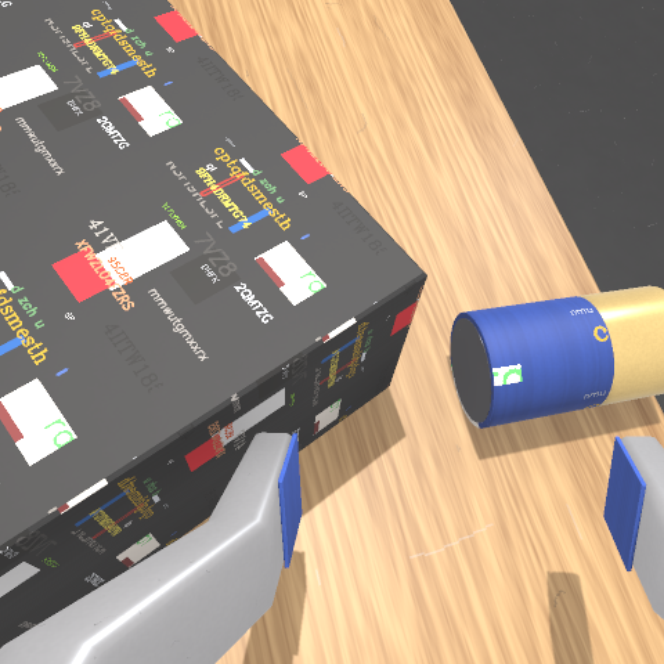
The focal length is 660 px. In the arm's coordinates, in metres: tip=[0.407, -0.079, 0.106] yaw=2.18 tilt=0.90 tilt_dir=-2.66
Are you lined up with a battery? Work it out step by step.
Battery: pixel (567, 354)
Spot straight below the gripper: (413, 527)
Offset right in the image: about 0.036 m
Offset up in the image: about 0.041 m
Image right, in the arm's axes = (cos(yaw), sin(yaw)) = (cos(2.18), sin(2.18)) = (-0.572, 0.820)
Image up, in the arm's axes = (-sin(yaw), cos(yaw)) = (-0.820, -0.572)
Move = offset right * image right + offset up * image up = 0.036 * (-0.572, 0.820) + 0.041 * (-0.820, -0.572) = (-0.054, 0.006) m
New position = tip + move = (0.407, -0.079) + (-0.054, 0.006) = (0.353, -0.073) m
Distance to move = sqrt((-0.054)^2 + 0.006^2) = 0.054 m
Lined up (within 0.02 m)? 0.054 >= 0.02, so no
